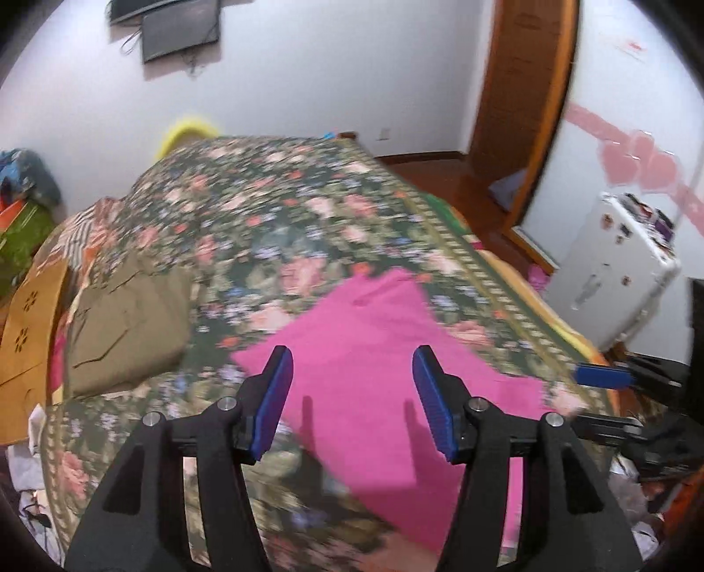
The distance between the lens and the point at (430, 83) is 150.8 cm.
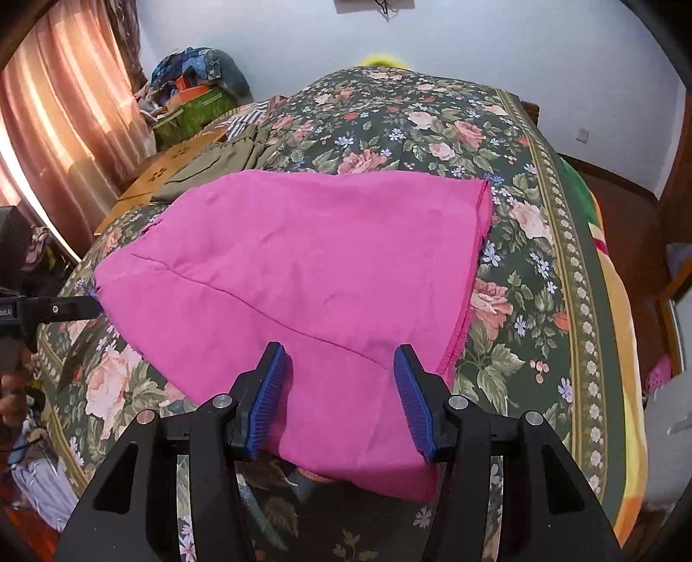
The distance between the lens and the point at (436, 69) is 100.8 cm.
